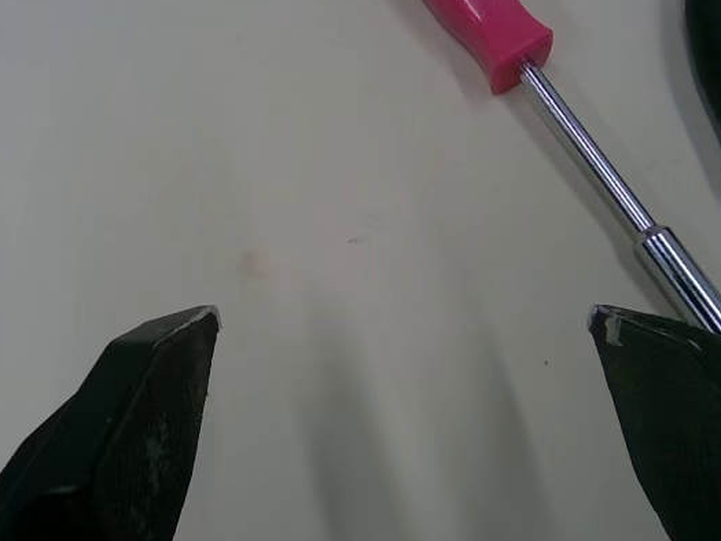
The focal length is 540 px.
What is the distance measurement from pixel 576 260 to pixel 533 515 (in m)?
0.06

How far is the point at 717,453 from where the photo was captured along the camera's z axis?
67 mm

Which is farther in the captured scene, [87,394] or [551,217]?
[551,217]

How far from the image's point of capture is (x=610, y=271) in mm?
138

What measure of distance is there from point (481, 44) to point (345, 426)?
0.11 m

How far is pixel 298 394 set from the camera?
146 millimetres

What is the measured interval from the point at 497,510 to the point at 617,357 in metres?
0.06

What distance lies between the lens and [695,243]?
0.443 feet

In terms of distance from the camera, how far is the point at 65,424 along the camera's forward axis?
61 mm

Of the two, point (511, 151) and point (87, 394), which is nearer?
point (87, 394)

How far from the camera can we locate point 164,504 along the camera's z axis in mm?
73

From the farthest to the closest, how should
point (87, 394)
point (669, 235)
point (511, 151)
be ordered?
point (511, 151), point (669, 235), point (87, 394)

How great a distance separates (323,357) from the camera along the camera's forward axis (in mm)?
147

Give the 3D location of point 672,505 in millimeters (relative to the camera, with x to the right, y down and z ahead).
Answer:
(44, 33, 76)

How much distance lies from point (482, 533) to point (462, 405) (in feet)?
0.10

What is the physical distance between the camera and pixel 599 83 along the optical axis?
0.15 metres

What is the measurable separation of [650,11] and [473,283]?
93 mm

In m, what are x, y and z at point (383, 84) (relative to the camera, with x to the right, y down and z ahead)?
(0.007, -0.056, 0.164)

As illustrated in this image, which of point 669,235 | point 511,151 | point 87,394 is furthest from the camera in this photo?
point 511,151

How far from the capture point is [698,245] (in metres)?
0.14

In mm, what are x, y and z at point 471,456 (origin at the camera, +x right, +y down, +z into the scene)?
(28, 46, 134)

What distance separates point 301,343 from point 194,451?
0.06 m

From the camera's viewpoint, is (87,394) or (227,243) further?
(227,243)
